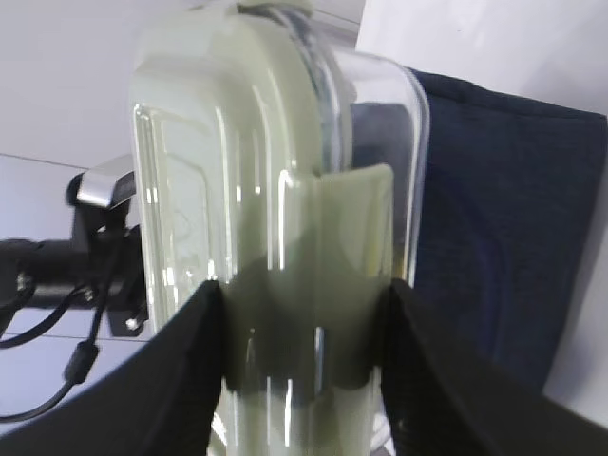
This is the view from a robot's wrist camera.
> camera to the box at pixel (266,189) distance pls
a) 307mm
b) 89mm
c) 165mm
b
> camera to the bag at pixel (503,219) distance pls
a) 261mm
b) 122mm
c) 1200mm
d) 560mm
a
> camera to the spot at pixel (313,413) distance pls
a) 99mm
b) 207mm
a
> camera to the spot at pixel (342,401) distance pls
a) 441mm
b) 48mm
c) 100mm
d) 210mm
c
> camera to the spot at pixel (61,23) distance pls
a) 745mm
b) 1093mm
a
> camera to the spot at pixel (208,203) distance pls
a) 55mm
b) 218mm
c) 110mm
c
